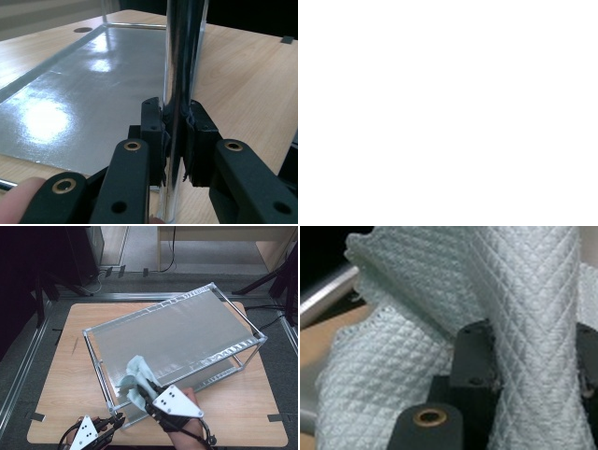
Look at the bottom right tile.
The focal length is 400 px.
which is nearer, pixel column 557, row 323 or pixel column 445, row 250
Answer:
pixel column 557, row 323
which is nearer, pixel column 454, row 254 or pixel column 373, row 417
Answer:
pixel column 373, row 417
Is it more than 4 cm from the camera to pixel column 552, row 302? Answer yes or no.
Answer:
yes
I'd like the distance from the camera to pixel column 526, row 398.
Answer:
around 7.7 cm
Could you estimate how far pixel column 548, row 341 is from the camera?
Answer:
around 8.2 cm
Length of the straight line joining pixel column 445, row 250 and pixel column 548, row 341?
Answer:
around 5.8 cm
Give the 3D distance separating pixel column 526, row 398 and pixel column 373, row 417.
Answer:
around 4.0 cm
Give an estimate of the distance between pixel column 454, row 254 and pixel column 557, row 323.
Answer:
around 5.2 cm
